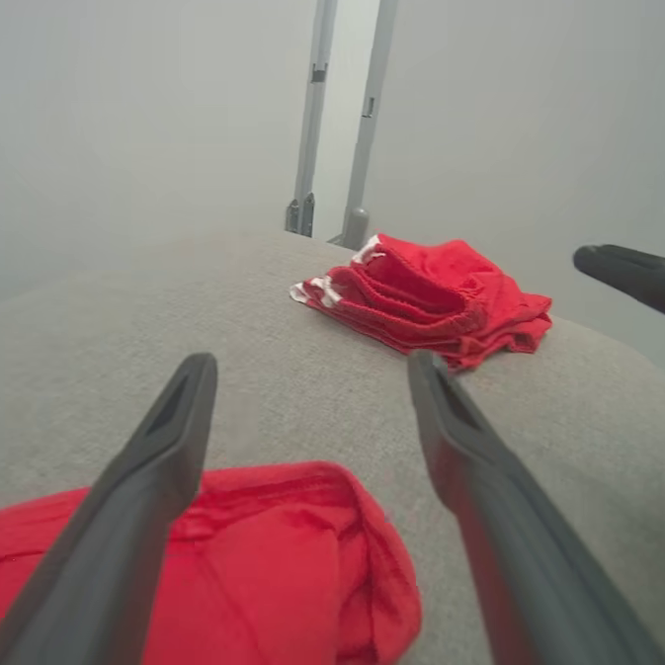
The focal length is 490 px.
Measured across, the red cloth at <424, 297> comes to 15.4 cm.
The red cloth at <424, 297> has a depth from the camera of 33.6 cm.
